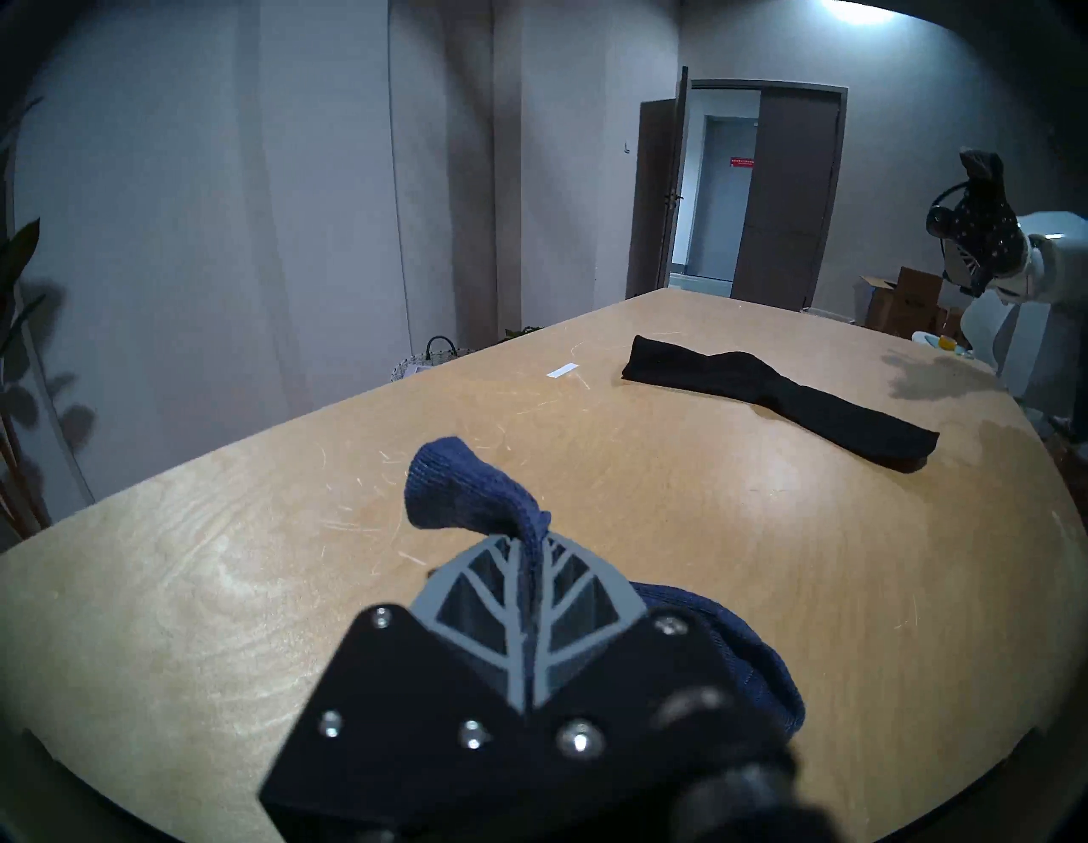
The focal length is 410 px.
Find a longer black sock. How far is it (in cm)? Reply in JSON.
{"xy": [878, 437], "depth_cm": 29.3}
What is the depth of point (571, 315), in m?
2.81
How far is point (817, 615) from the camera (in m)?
0.17
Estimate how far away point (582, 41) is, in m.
2.07
